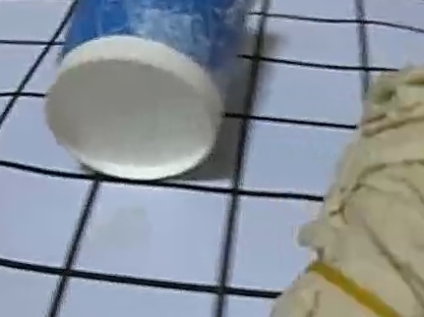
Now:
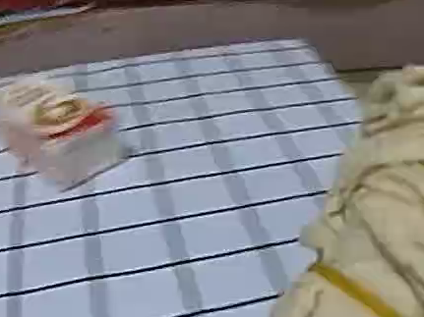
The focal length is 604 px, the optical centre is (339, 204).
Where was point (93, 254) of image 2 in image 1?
out of view
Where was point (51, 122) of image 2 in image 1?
out of view
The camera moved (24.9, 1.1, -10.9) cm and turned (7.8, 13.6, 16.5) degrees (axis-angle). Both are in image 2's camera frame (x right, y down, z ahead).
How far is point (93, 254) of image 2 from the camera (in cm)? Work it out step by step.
Same point in image 1: out of view, so can't triangulate
Depth by eye ≈ 30.6 cm
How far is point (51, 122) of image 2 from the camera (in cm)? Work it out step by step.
Same point in image 1: out of view, so can't triangulate
Depth by eye ≈ 35.5 cm
